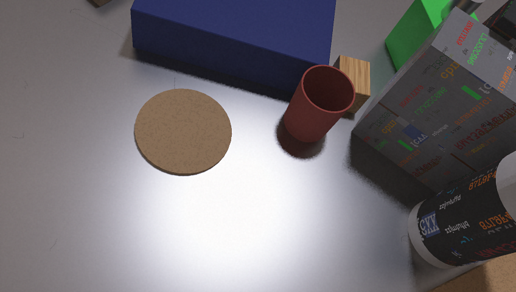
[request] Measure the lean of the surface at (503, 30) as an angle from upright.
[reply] 14°
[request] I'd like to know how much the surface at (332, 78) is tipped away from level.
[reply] 88°
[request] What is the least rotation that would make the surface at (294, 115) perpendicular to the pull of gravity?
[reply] 88°
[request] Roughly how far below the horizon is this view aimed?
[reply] 61°
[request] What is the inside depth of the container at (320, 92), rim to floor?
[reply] 5.7 cm
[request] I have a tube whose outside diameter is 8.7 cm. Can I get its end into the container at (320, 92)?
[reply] Nope
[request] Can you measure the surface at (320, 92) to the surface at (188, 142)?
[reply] 13.7 cm
